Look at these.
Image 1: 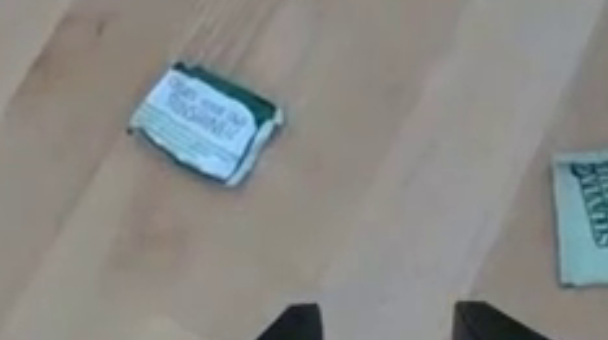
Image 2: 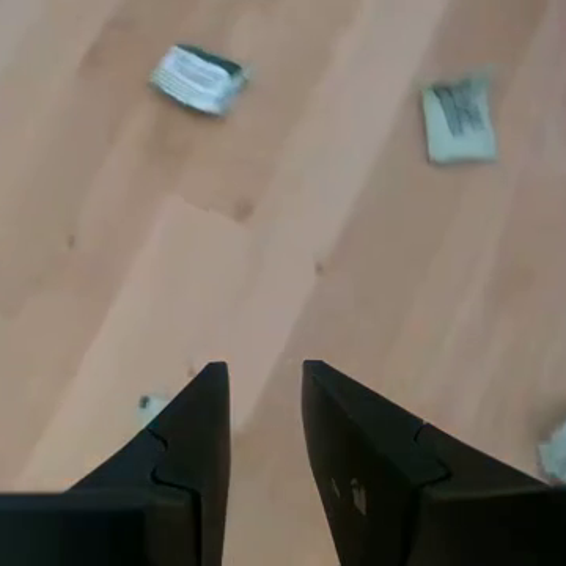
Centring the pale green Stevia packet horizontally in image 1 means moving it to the right.
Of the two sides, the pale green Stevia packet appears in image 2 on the right.
